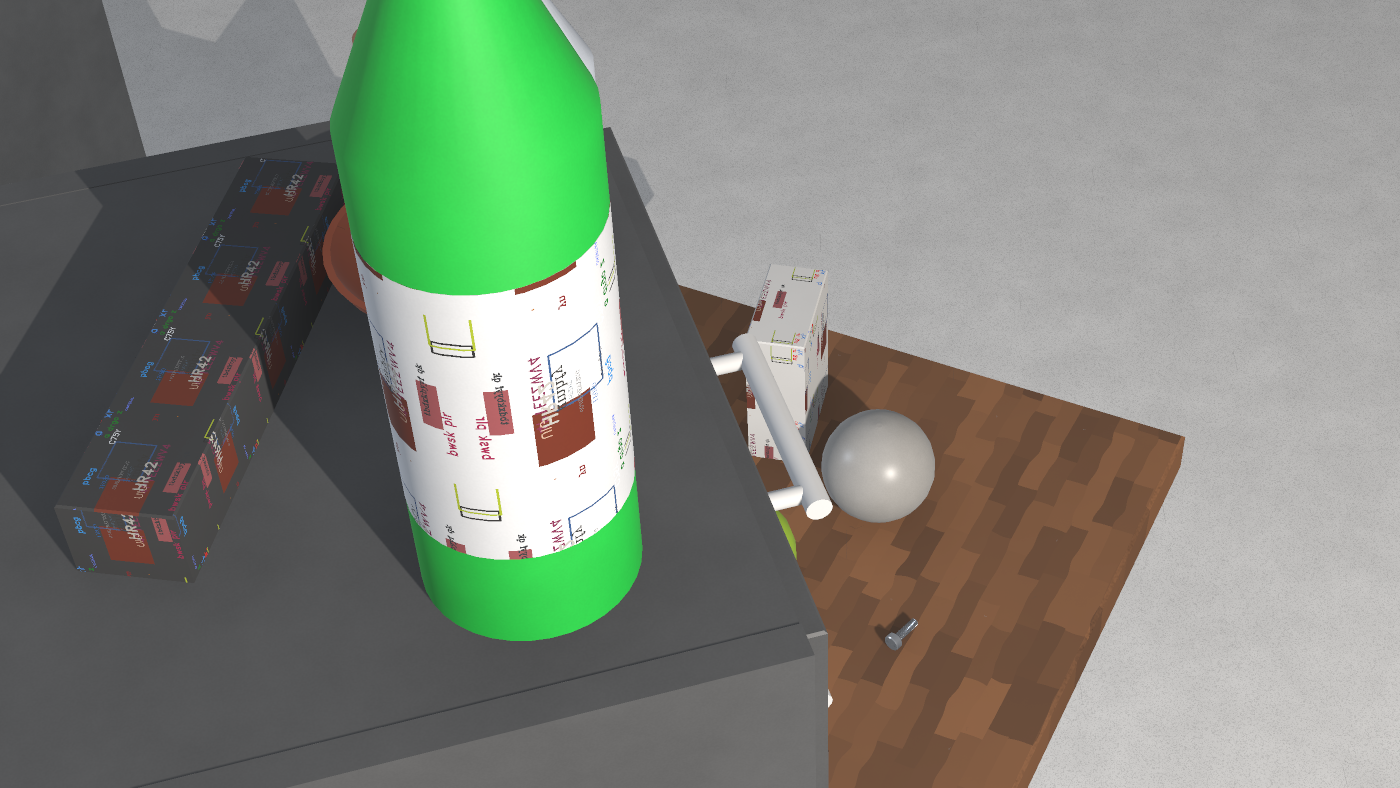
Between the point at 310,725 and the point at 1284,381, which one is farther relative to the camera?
the point at 1284,381

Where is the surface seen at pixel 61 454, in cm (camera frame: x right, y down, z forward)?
(-23.3, 2.2, 75.3)

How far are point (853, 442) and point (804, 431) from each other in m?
0.062

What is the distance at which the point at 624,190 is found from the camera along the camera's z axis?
0.878 metres

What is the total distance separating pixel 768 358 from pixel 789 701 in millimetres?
544

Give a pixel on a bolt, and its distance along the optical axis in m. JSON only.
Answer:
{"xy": [903, 632], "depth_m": 1.156}

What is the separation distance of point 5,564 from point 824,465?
0.583 m

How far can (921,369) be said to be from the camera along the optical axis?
1322mm

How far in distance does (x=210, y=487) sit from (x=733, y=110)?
2.137 meters

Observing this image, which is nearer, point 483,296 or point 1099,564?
point 483,296

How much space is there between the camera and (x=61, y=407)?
0.771 metres

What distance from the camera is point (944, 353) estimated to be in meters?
2.423

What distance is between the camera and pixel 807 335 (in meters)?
1.207

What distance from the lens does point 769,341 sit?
3.949ft

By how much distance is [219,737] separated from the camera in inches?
25.81

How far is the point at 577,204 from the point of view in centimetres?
57.4

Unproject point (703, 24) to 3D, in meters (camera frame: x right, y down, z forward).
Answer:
(0.005, -0.529, 2.950)
